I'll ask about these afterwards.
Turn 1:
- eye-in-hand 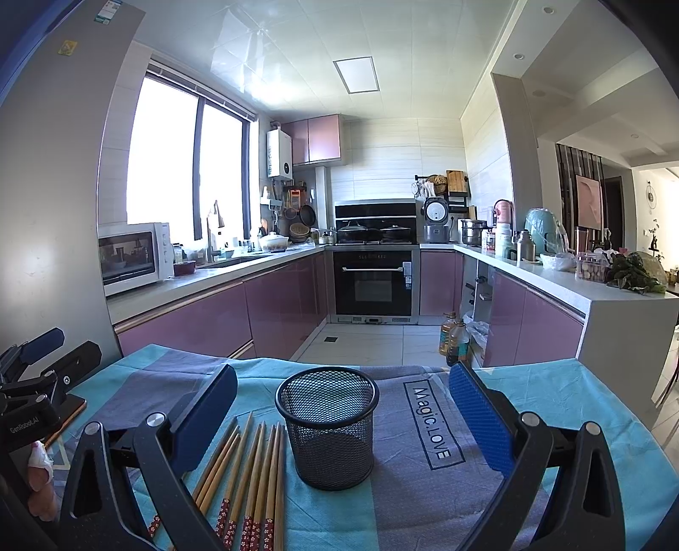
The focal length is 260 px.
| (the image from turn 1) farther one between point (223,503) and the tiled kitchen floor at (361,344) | The tiled kitchen floor at (361,344) |
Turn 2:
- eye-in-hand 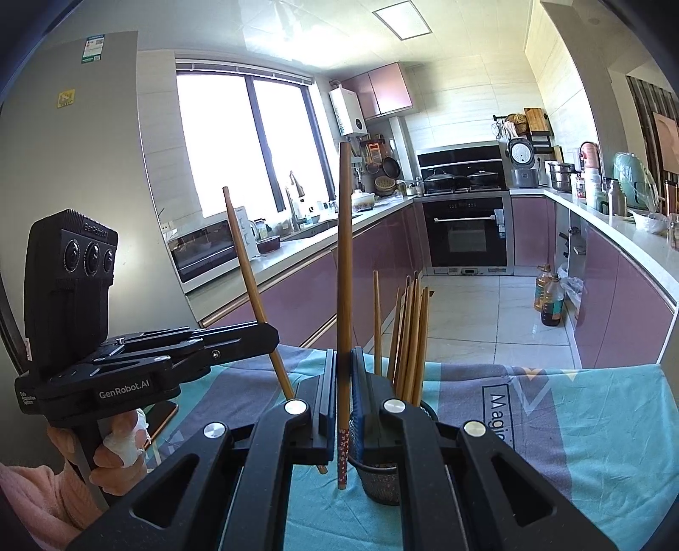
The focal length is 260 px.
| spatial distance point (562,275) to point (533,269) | 0.75 m |
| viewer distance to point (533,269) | 1.91 m |
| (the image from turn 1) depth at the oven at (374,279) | 2.52 m |
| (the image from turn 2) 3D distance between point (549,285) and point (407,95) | 2.18 m |
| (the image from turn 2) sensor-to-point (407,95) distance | 1.99 m |
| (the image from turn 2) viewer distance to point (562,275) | 1.25 m |
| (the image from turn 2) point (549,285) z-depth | 1.31 m |
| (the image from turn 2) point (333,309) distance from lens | 1.26 m |
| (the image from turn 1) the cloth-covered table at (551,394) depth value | 0.27 m |
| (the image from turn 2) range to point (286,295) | 0.99 m |
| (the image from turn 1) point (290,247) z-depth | 2.38 m |
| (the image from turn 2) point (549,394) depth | 0.25 m |
